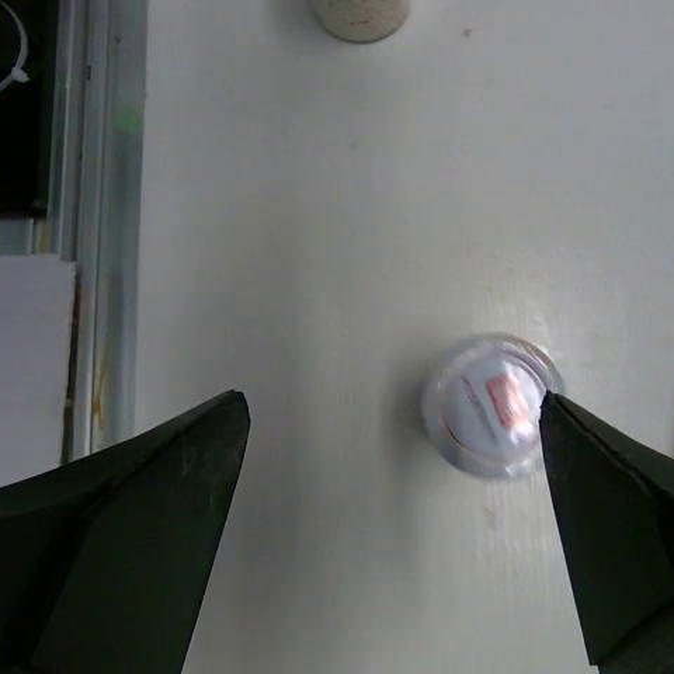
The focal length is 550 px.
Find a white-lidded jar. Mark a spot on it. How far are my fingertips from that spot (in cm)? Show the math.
Where the fingertips would meet: at (392, 406), depth ≈ 14.9 cm
White-lidded jar: at (482, 396), depth ≈ 22.7 cm
Forward = object depth - fingertip depth = 22.7 - 14.9 = 7.8 cm
Right of the fingertips ≈ 3.4 cm
Down from the fingertips ≈ 0.5 cm
Total distance = √(forward² + right² + down²) = √(7.8² + 3.4² + 0.5²) = 8.5 cm
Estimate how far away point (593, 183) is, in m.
0.339
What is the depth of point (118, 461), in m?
0.094
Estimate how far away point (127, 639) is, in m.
0.089
